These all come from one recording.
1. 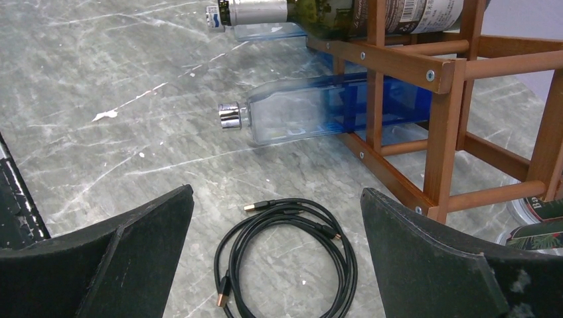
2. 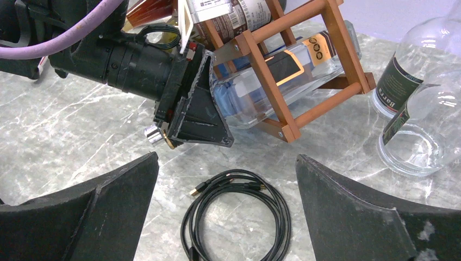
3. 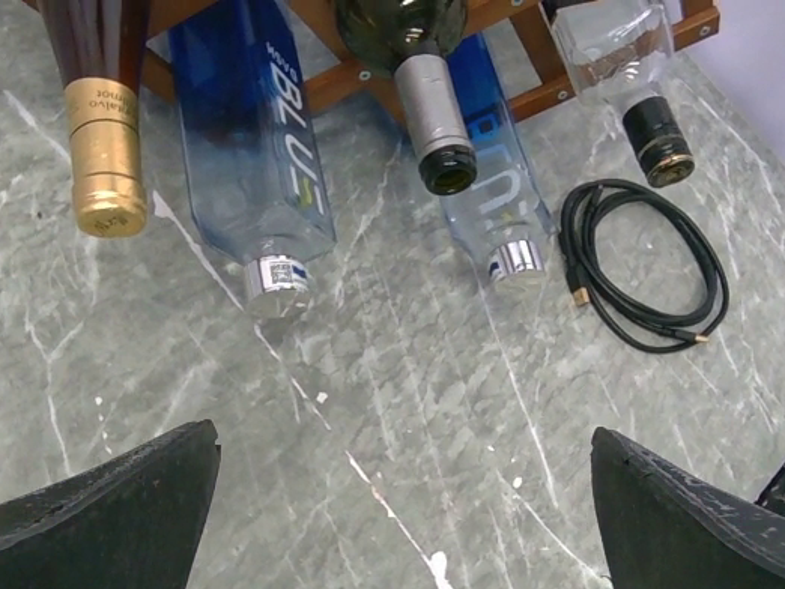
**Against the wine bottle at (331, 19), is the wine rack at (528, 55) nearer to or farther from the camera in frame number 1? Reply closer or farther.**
Closer.

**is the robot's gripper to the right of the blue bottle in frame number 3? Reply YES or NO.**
YES.

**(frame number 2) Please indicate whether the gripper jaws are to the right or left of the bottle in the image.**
Left.

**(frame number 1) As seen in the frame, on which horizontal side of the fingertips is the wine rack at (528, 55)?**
Right.

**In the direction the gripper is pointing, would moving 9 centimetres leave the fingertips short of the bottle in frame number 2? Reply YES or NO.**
YES.

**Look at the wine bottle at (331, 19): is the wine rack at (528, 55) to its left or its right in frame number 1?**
Right.

